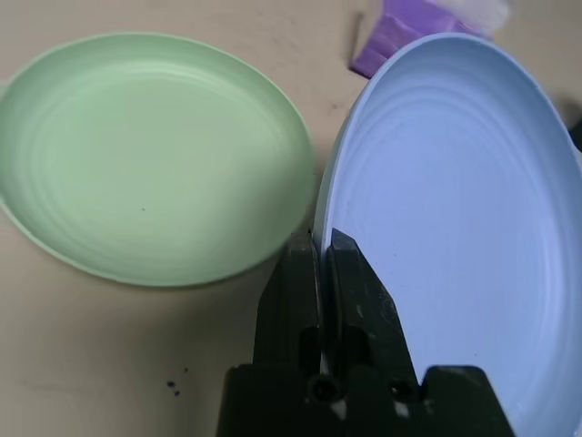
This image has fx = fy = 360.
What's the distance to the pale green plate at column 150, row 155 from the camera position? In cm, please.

24

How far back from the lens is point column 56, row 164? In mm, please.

210

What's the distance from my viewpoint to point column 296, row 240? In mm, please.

113

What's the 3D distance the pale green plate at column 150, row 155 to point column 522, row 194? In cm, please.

23

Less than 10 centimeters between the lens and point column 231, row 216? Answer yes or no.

No.

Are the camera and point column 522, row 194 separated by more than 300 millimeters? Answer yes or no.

No.

